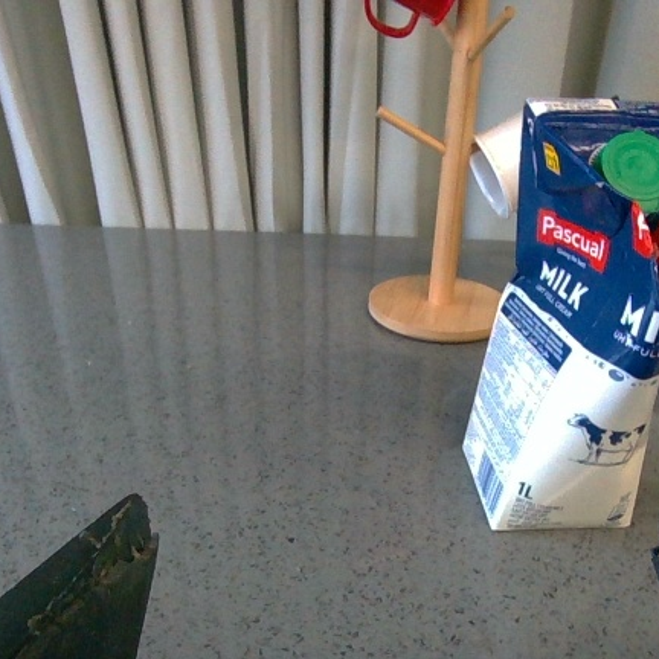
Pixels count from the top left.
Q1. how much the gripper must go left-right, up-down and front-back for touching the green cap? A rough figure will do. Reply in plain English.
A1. I'd say 0.11 m right, 0.02 m up and 0.17 m forward.

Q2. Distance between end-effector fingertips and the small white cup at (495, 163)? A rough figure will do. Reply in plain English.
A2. roughly 0.41 m

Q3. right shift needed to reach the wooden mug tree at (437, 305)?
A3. Yes.

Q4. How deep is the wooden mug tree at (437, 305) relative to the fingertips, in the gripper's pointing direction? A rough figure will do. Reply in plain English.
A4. 0.41 m or so.

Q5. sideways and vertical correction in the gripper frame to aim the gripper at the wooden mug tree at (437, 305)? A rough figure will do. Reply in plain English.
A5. The in-plane displacement from the gripper axis to the wooden mug tree at (437, 305) amounts to 0.08 m right and 0.14 m down.

